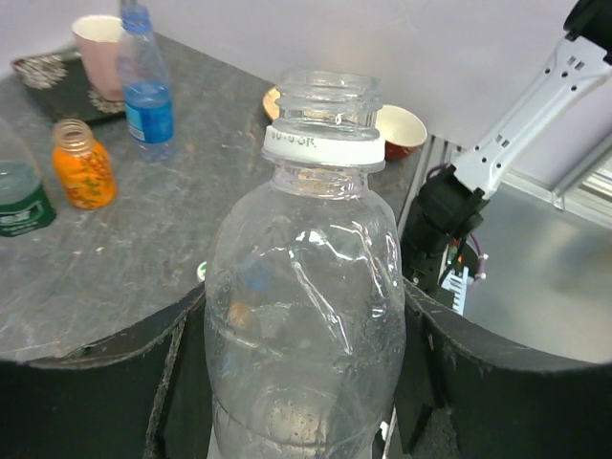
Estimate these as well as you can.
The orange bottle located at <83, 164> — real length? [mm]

119 mm or so.

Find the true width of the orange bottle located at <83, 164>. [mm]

65 mm wide.

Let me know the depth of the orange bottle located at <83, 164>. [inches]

About 17.9 in from the camera.

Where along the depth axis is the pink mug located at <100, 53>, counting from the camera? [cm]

About 55.4 cm from the camera.

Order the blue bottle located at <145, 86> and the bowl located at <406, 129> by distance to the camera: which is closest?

Closer: the blue bottle

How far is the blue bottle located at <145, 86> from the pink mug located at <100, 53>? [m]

Best guess: 0.145 m.

